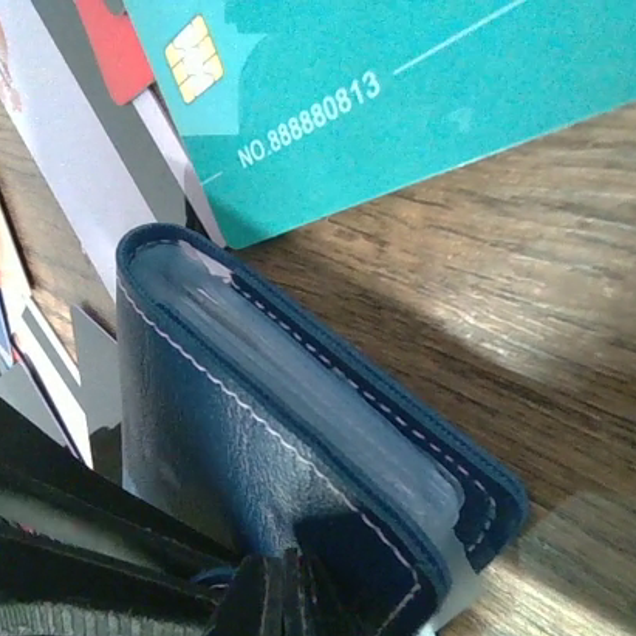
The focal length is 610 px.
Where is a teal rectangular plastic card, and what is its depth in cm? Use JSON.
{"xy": [313, 109], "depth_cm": 7.5}
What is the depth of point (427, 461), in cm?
8.2
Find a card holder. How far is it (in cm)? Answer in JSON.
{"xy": [268, 437], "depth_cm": 8.4}
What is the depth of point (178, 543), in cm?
10.6
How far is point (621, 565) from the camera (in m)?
0.072
